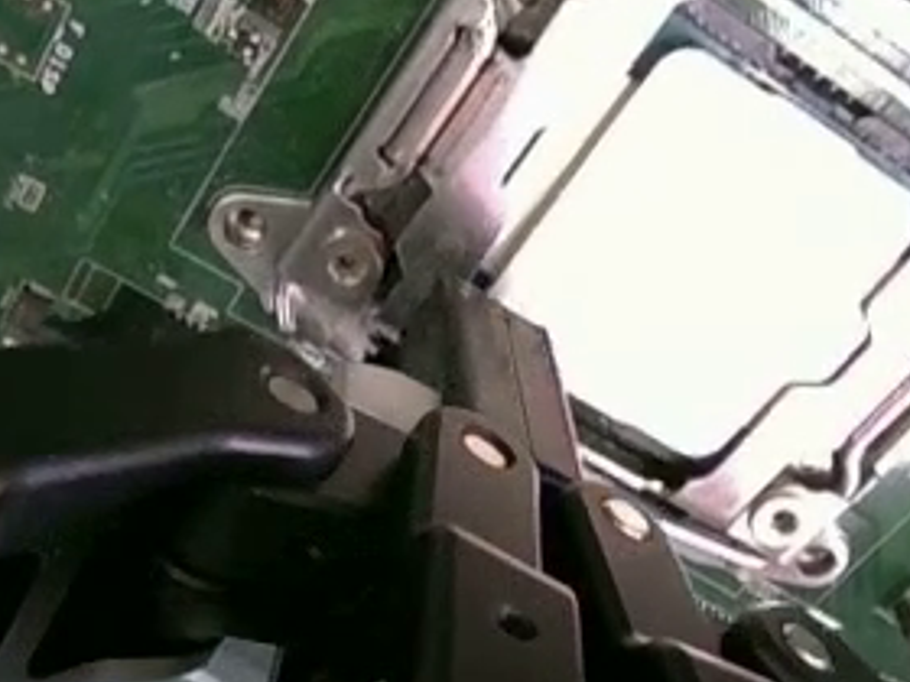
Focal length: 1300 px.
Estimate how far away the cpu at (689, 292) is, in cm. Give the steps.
Actual size ≈ 4.3 cm
Opposite edges: (604, 408), (816, 120)
Size in the image = √((816 - 604)² + (408 - 120)²) = 358 px
Distance from the camera = focal length × actual size / size in the image = 1300 × 4.3 / 358 = 15.6 cm
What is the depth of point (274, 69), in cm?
15.2
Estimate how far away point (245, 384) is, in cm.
11.0
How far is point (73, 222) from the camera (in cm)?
16.3
